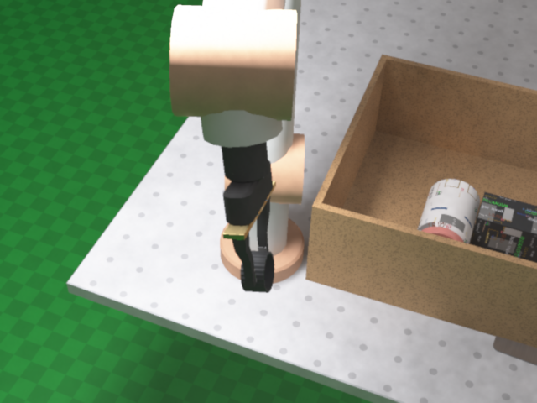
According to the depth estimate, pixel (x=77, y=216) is 2.6 meters from the camera.
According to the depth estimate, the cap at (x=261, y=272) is 0.9 meters from the camera.
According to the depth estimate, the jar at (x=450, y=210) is 1.4 meters from the camera.
